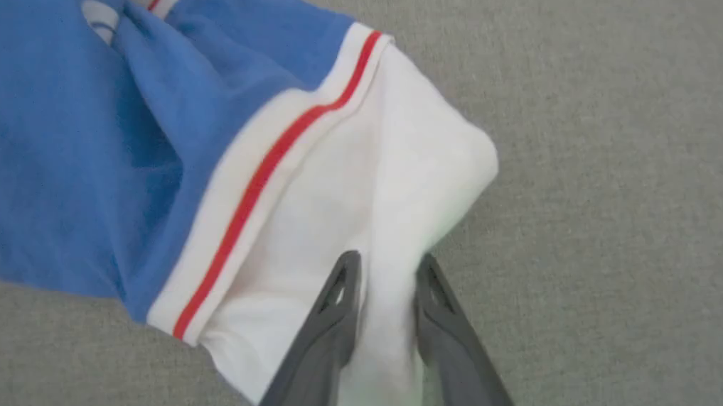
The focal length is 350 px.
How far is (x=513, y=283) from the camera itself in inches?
5.15

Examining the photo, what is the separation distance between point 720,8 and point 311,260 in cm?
26.1

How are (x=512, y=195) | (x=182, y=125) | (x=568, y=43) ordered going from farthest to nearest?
(x=568, y=43) > (x=512, y=195) > (x=182, y=125)

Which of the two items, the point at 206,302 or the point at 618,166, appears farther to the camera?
the point at 618,166

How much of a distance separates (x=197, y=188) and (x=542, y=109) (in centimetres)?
14.2

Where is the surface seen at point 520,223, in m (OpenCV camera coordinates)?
(0.064, 0.008, 0.137)

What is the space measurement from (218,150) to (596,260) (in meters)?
0.146

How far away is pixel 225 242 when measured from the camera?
11.5cm

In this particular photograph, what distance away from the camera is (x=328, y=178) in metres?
0.121

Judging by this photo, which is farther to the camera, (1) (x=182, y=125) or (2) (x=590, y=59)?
(2) (x=590, y=59)

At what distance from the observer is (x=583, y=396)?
121 mm

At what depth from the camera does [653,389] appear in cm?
12.1

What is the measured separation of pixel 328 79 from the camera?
0.137 m

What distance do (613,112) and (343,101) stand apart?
12.1cm

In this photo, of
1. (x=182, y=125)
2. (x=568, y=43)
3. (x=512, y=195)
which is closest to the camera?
(x=182, y=125)

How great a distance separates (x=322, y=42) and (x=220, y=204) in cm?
7.7

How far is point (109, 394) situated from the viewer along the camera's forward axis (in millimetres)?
124

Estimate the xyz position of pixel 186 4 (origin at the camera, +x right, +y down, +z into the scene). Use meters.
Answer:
(-0.072, -0.082, 0.149)

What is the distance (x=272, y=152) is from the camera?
0.385ft

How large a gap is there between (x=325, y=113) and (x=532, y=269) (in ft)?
0.324

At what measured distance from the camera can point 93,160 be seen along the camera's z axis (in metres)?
0.118

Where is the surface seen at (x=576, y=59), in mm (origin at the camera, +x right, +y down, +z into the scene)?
(102, -69, 160)

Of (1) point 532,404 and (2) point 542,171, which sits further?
(2) point 542,171
